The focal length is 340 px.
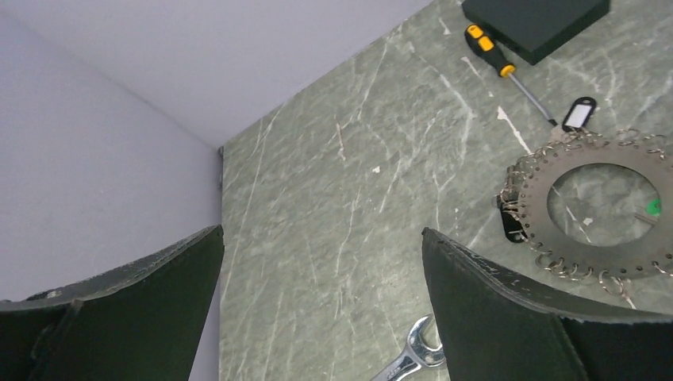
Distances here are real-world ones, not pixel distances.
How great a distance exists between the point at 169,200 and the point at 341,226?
0.327 meters

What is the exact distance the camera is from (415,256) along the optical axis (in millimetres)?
413

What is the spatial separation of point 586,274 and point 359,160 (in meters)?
0.316

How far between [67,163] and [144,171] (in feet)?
0.397

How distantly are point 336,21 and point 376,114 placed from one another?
0.627 feet

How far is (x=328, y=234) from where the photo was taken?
499 millimetres

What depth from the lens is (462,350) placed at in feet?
0.332

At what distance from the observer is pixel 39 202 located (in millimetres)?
425

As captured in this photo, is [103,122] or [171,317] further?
[103,122]

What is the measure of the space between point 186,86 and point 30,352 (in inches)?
26.66

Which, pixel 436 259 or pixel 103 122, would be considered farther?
pixel 103 122

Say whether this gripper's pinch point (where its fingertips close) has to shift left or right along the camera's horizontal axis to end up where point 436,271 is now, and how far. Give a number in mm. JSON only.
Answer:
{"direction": "right", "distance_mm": 43}

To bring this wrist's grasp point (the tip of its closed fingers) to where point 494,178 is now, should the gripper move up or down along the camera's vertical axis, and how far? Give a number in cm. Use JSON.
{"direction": "up", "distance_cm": 3.4}

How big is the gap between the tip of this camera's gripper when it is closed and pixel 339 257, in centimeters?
33.1

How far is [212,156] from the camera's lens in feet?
2.529

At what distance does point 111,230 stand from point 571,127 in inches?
23.93

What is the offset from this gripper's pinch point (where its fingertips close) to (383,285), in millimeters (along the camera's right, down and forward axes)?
(65, 96, 270)

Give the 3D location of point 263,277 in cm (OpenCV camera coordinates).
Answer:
(-11.2, 13.2, 53.4)

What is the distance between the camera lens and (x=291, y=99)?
69.8 centimetres

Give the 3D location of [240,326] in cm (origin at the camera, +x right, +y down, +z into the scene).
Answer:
(-14.5, 20.4, 51.9)

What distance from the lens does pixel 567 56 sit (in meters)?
0.412

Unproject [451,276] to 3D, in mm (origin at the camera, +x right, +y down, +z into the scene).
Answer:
(37, 27, 110)

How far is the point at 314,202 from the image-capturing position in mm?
541

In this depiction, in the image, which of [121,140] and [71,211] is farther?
[121,140]

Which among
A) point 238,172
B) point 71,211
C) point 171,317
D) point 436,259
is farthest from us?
point 238,172

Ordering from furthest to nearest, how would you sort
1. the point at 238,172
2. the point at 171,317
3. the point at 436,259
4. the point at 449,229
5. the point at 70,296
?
the point at 238,172, the point at 449,229, the point at 436,259, the point at 171,317, the point at 70,296

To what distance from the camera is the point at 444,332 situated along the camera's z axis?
118 mm
